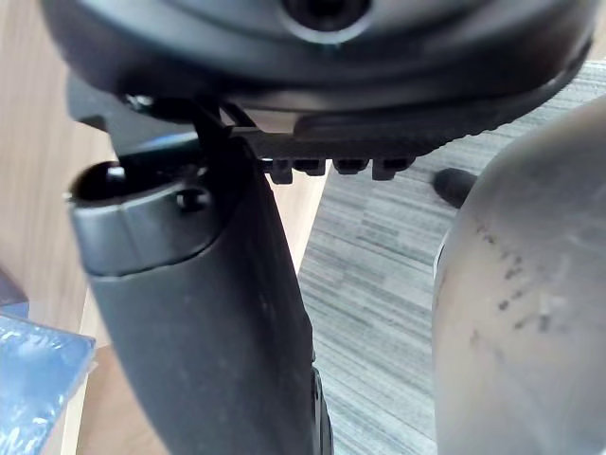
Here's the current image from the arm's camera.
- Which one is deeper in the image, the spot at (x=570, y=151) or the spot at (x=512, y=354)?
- the spot at (x=570, y=151)
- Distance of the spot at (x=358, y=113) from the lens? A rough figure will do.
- Somewhere near 6 cm.
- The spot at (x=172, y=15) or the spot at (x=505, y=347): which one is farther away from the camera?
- The spot at (x=505, y=347) is further away.
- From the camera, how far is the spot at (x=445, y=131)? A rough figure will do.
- It's 6 cm away.
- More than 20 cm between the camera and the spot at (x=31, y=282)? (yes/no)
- yes
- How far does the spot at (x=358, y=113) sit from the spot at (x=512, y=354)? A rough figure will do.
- Somewhere around 8 cm.
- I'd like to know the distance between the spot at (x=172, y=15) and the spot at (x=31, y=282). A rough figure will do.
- It comes to 40 cm.
